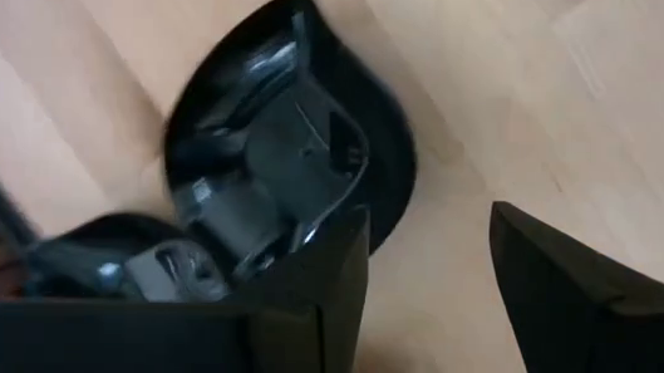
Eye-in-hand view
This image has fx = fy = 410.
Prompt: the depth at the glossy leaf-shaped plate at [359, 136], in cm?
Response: 15.1 cm

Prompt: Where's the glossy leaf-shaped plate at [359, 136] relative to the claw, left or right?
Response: left

